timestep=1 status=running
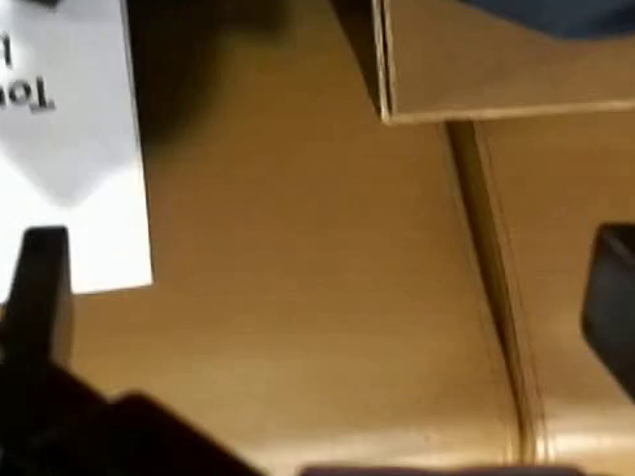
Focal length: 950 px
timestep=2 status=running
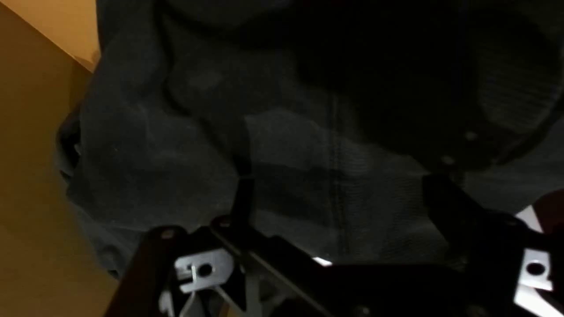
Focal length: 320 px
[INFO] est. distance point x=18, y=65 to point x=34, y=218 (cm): 16.1
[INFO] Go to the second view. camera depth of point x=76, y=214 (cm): 33.7
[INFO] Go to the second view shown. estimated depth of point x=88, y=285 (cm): 32.7
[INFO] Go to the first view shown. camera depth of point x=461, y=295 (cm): 61.7
